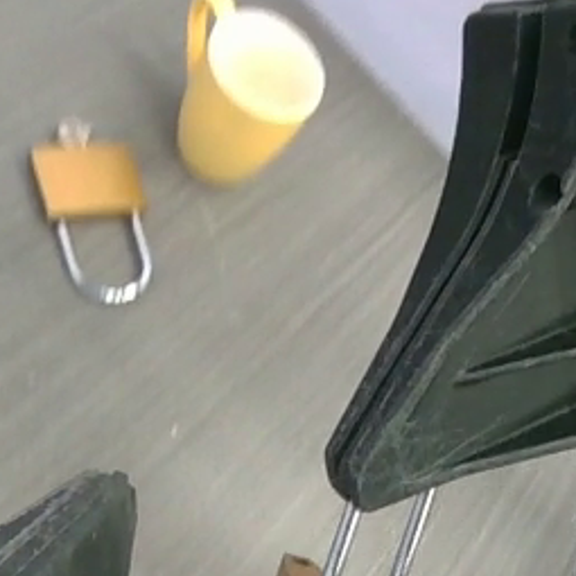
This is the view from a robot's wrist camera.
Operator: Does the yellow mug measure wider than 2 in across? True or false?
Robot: True
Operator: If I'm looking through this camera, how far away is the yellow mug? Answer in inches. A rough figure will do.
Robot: 24
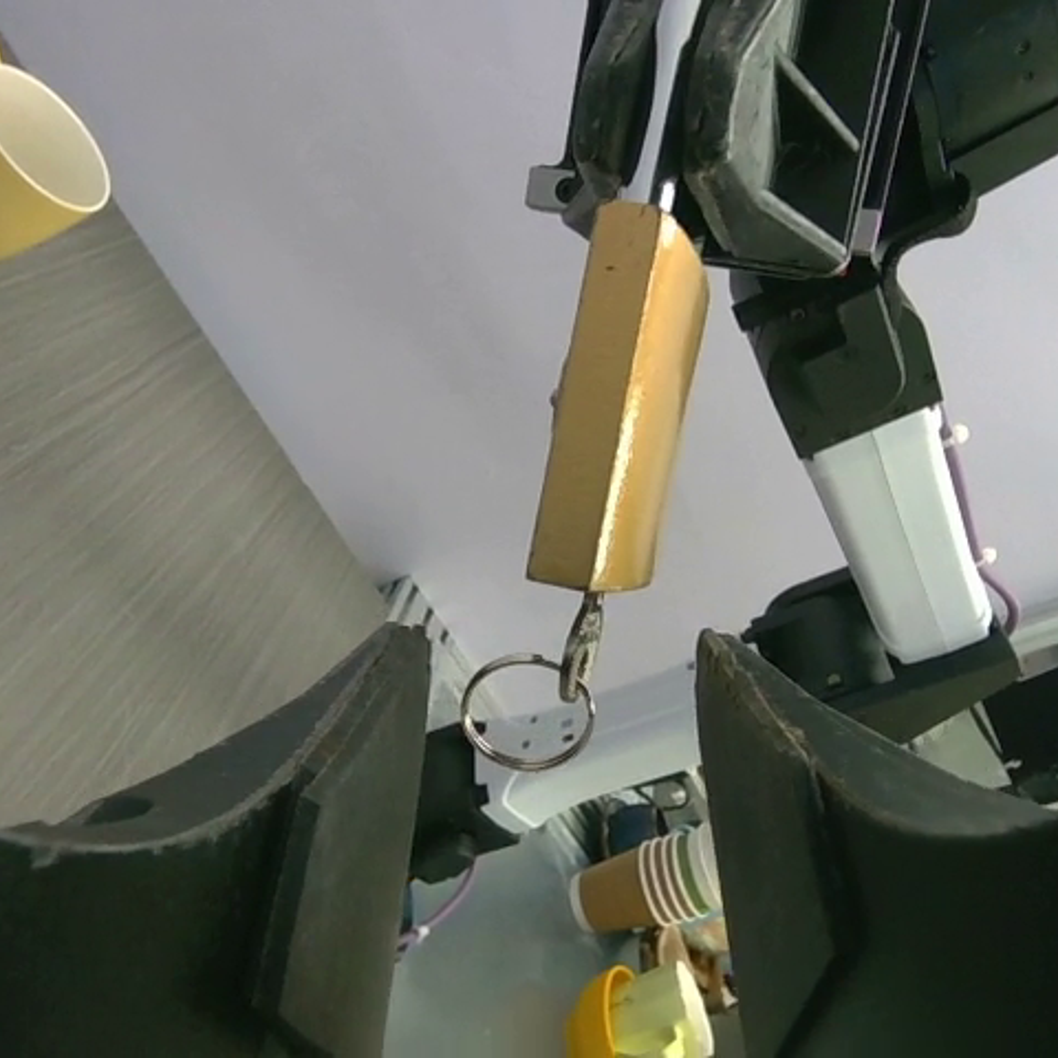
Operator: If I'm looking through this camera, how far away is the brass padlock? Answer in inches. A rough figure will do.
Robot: 4
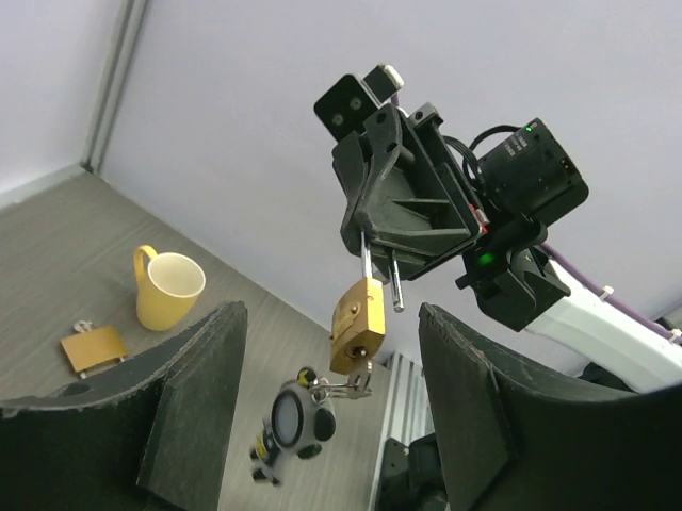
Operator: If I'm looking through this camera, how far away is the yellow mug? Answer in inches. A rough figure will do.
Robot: 24
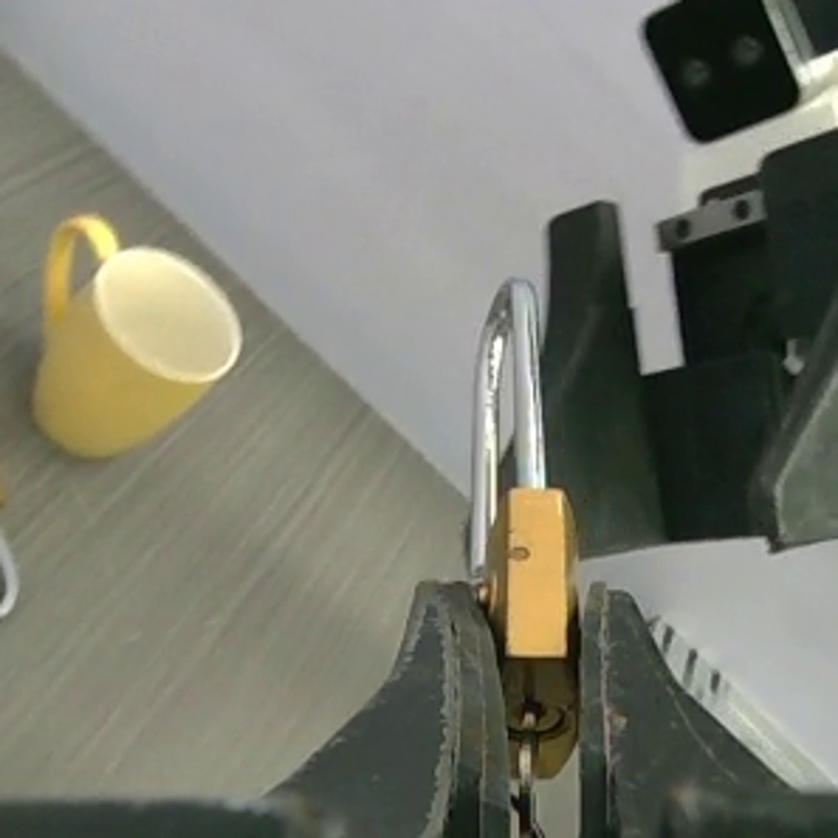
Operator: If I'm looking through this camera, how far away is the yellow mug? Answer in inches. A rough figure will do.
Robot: 24
